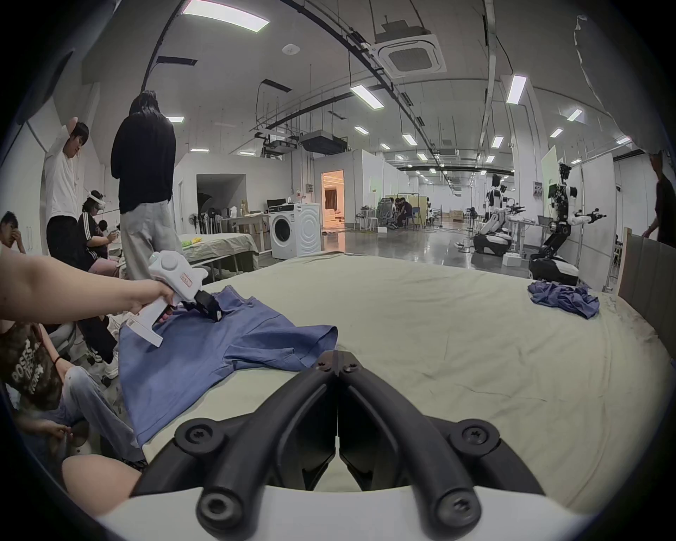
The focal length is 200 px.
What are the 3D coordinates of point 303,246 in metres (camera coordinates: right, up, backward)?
(-0.514, 0.361, -2.946)

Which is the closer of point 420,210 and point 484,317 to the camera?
point 484,317

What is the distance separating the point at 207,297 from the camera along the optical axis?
16.22 inches

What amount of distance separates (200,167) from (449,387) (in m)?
7.616

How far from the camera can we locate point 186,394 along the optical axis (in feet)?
0.725

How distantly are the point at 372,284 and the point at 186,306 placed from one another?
1.975 feet

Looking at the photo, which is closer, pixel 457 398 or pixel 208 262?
pixel 457 398

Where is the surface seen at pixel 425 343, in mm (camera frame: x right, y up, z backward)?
(179, -148, -365)

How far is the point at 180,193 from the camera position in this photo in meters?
4.786

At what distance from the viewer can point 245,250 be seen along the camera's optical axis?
65.09 inches

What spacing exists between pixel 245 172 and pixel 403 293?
24.790 feet

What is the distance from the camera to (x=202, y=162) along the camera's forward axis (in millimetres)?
5041

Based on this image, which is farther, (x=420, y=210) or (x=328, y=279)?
(x=420, y=210)

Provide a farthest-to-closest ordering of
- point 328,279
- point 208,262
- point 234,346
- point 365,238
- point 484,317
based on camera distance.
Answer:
point 365,238
point 208,262
point 328,279
point 484,317
point 234,346

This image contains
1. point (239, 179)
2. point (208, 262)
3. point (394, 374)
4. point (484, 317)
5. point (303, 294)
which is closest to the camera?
point (394, 374)

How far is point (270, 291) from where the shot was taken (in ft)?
2.202

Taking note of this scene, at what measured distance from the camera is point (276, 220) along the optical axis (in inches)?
114.54

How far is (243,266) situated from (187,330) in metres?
1.505

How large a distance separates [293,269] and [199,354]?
63.4 cm

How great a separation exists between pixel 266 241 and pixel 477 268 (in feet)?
11.566

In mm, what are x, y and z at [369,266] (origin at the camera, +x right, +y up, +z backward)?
(149, 19, -925)

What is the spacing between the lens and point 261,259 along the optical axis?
10.341 feet

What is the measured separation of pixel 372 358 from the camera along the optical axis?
34.0 cm
